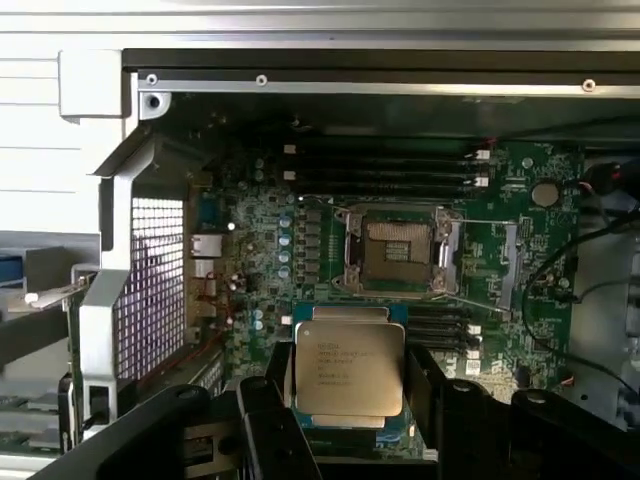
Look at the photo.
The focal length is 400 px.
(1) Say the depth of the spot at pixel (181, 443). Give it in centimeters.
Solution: Roughly 9.0 centimeters.
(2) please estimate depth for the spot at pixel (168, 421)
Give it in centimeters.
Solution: I'd say 8.5 centimeters.
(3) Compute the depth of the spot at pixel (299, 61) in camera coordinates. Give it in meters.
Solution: 0.172 meters or so.
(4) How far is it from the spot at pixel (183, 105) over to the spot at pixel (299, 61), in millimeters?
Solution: Close to 70 millimeters.
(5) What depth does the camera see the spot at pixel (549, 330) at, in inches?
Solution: Depth: 12.7 inches.
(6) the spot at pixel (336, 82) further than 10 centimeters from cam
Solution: yes
